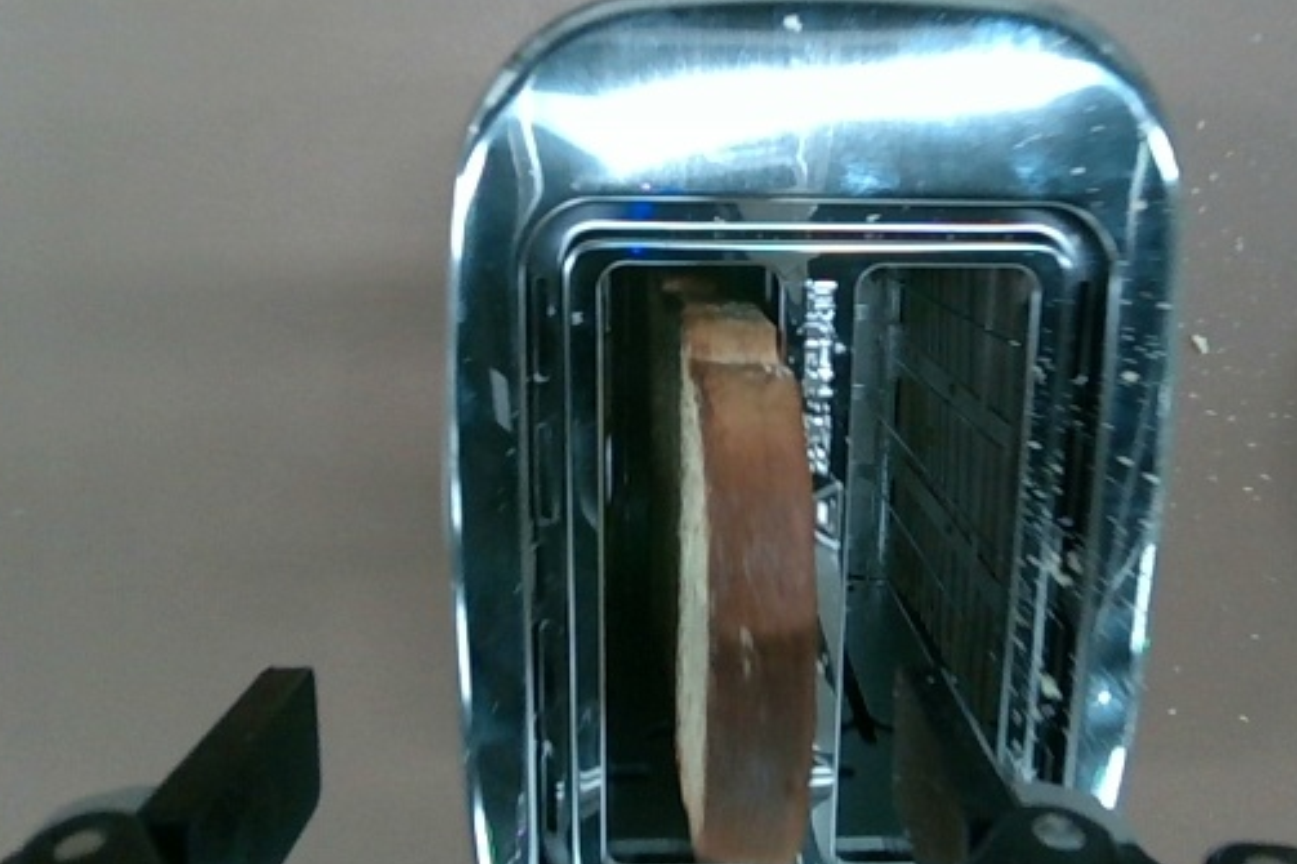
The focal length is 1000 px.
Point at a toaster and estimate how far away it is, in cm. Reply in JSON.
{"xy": [896, 186], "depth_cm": 19.5}
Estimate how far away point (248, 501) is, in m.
0.395
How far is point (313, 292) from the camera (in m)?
0.381
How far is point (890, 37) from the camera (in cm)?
19.2
